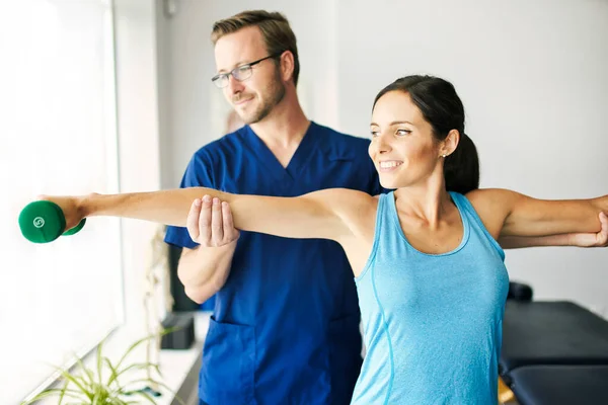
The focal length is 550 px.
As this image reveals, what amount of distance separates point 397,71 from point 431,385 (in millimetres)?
2438

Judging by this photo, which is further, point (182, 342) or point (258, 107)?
point (182, 342)

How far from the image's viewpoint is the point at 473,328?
109 centimetres

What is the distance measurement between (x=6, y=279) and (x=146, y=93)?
141 centimetres

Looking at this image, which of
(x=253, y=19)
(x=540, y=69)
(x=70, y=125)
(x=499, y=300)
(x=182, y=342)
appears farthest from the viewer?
(x=540, y=69)

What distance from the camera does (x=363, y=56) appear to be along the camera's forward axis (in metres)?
3.21

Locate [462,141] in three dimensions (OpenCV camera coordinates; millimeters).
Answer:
(385, -149, 1324)

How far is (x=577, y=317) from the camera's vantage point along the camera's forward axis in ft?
8.47

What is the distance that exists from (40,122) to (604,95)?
10.0 ft

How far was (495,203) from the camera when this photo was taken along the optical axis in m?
1.30

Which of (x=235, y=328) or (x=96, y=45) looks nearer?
(x=235, y=328)

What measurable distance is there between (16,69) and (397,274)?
144 cm

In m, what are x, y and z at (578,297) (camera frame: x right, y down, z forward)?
(1.66, 0.57, 3.30)

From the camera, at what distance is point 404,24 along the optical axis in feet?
10.5

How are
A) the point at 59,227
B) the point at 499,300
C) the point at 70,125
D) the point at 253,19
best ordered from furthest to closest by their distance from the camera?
the point at 70,125
the point at 253,19
the point at 499,300
the point at 59,227

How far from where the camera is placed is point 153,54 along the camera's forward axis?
9.38 feet

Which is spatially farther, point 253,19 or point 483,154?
point 483,154

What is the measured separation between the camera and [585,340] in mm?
2285

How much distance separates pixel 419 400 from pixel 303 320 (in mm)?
435

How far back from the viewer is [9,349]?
68.1 inches

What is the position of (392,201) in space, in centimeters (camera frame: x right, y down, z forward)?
(20, 0, 123)

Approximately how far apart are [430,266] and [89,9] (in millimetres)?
2109

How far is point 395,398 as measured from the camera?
1085mm
